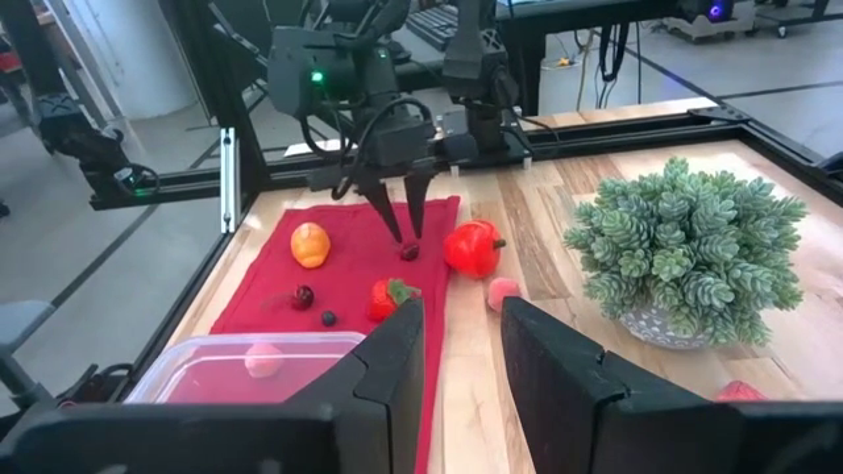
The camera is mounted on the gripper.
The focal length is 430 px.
- State whether the small dark berry at pixel column 329, row 317 appears left or right of the gripper.
- Left
- How far does the arm still need to advance before the fingertips are even with the strawberry at pixel column 390, row 291?
- 0.259 meters
- is the strawberry at pixel column 390, row 291 on the gripper's right side
Write 1 for yes and 0 for no.
- 0
- Measured only along the gripper's pointing direction, how far away from the fingertips is the small dark berry at pixel column 329, row 317?
- 0.263 meters
- How far must you still advance to be level with the wrinkled dark red fruit at pixel column 411, row 249?
- 0.352 meters
- Which way is the wrinkled dark red fruit at pixel column 411, row 249, left or right of the gripper jaws?
- Left
